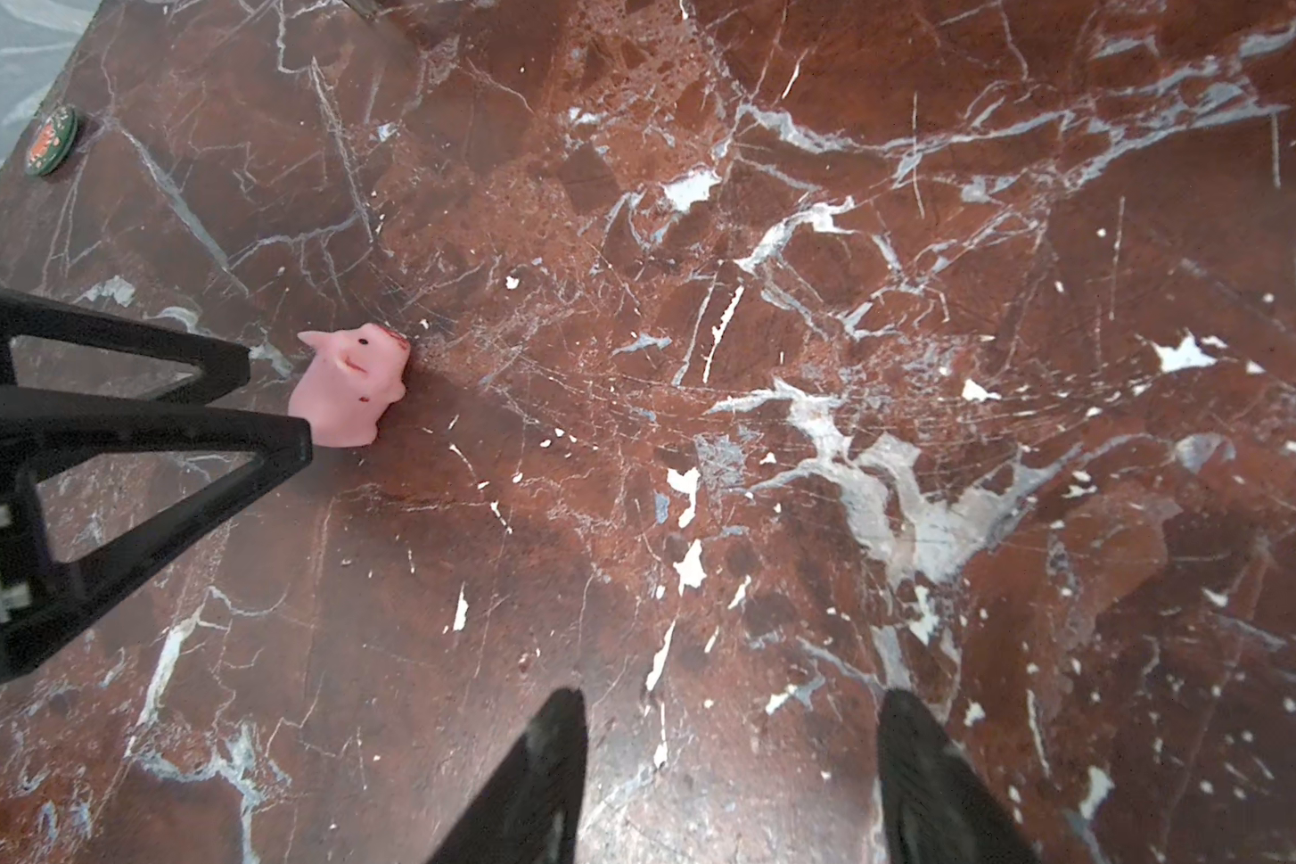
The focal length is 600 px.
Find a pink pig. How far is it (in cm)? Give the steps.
Pixel: (350, 382)
Edges: (341, 446), (354, 329)
Size in the image = √((354 - 341)² + (446 - 329)²) = 118 px
Physical size ≈ 4.1 cm
Distance from the camera = focal length · physical size / size in the image = 600 · 4.1 / 118 = 20.8 cm
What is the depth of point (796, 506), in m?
0.175
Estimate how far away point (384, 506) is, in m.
0.225
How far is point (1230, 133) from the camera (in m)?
0.166
